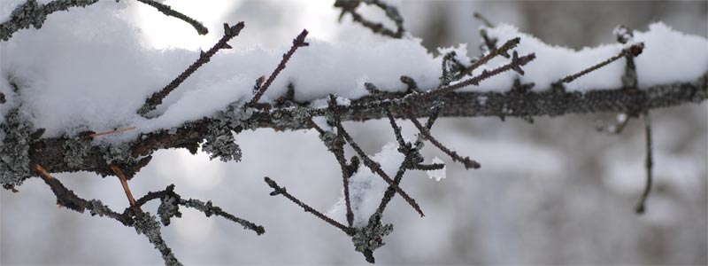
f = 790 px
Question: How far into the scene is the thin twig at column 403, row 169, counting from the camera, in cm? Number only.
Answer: 39.7

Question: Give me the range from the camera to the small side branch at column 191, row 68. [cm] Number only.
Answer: 37.3

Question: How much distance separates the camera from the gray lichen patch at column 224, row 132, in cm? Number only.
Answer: 40.2

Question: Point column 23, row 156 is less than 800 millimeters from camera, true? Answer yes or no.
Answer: yes

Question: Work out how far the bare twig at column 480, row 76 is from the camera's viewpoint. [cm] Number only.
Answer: 36.1

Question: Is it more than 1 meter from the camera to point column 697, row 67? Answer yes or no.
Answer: no

